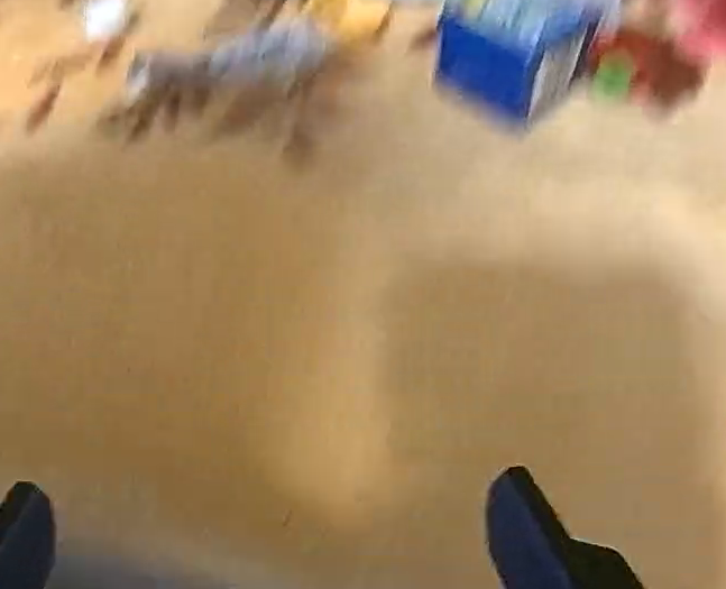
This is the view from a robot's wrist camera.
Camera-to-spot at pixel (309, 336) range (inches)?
approx. 8.0 inches

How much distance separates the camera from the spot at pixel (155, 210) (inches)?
approx. 10.1 inches

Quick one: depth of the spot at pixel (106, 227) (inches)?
approx. 10.0 inches

